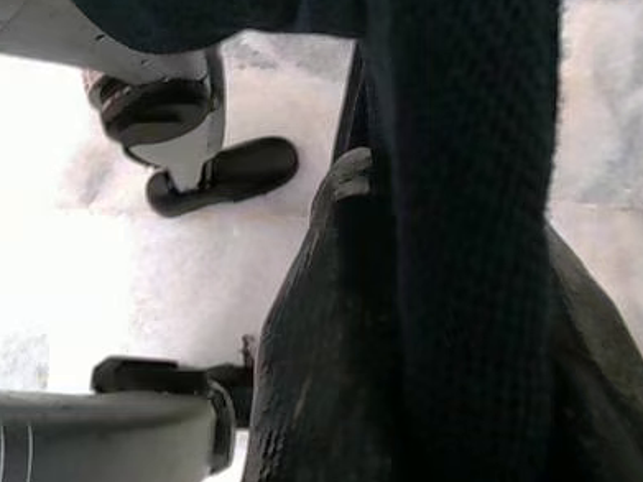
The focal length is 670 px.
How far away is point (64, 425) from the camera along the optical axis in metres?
0.28

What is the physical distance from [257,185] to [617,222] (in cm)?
42.7

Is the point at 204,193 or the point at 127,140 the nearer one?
the point at 127,140

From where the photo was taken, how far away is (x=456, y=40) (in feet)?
0.24

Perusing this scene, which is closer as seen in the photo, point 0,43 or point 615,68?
point 0,43

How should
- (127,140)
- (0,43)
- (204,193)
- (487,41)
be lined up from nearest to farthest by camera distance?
(487,41), (0,43), (127,140), (204,193)

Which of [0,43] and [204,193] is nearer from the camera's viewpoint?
[0,43]

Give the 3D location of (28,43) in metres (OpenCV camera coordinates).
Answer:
(-0.148, -0.100, 0.334)

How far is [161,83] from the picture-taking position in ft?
1.46

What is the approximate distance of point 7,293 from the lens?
0.81 m

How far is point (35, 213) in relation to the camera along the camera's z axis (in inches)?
32.05

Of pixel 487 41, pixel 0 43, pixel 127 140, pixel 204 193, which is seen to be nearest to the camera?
pixel 487 41

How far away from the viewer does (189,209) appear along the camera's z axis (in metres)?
0.78

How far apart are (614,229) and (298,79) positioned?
0.42 metres

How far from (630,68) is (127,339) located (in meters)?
0.69

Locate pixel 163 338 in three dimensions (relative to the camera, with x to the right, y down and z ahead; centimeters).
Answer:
(-18.0, 11.1, 77.4)

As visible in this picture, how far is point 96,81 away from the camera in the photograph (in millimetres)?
455

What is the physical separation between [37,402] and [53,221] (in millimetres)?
573

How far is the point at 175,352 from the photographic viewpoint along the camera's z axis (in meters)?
0.77

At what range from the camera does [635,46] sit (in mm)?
802

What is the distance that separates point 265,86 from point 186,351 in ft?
1.10

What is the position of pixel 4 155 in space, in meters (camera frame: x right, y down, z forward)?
(-0.394, -0.107, 0.830)

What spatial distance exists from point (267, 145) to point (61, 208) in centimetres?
26.1
